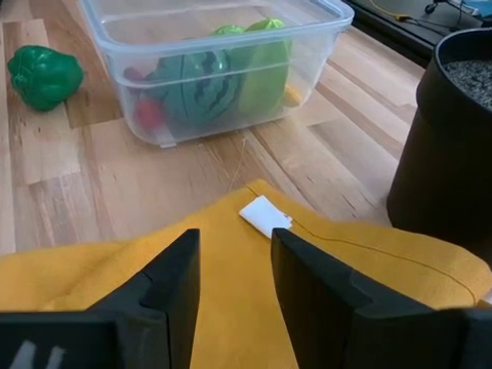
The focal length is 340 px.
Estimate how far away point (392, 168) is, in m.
0.252
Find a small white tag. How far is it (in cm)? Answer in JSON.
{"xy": [259, 211], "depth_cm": 19.2}
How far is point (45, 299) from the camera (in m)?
0.148
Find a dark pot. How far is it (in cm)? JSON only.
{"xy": [458, 201], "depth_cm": 15.7}
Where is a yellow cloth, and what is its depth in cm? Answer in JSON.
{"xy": [56, 278], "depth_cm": 15.0}
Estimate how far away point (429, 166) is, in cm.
16.8
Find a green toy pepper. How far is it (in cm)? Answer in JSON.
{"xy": [45, 71], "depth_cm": 25.0}
